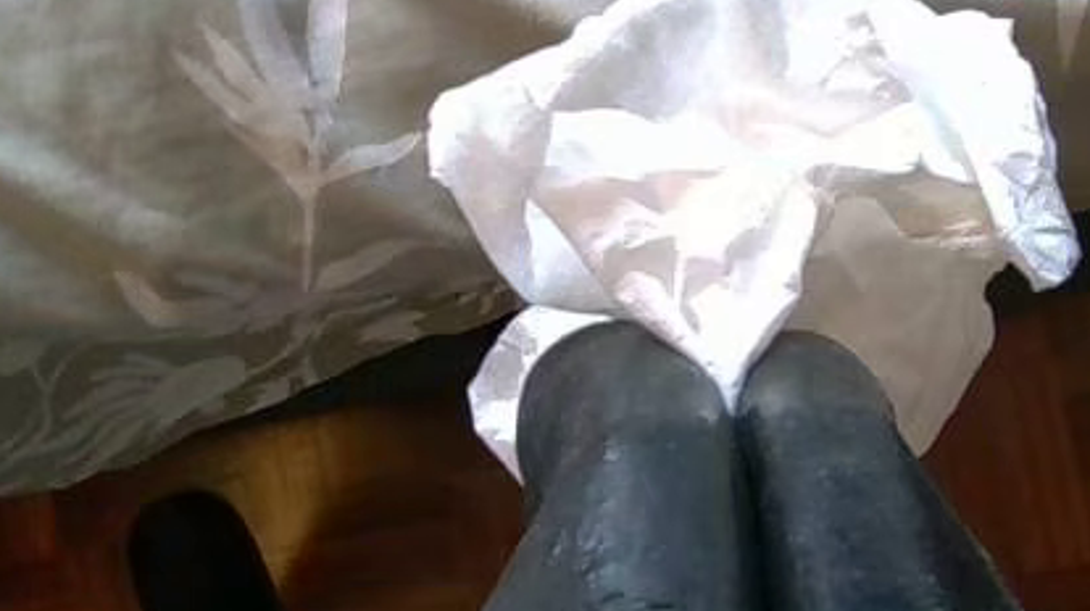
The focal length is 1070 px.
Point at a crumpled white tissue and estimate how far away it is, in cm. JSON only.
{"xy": [751, 161], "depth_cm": 10.5}
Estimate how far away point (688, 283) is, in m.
0.095
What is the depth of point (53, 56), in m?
0.250
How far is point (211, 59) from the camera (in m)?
0.253
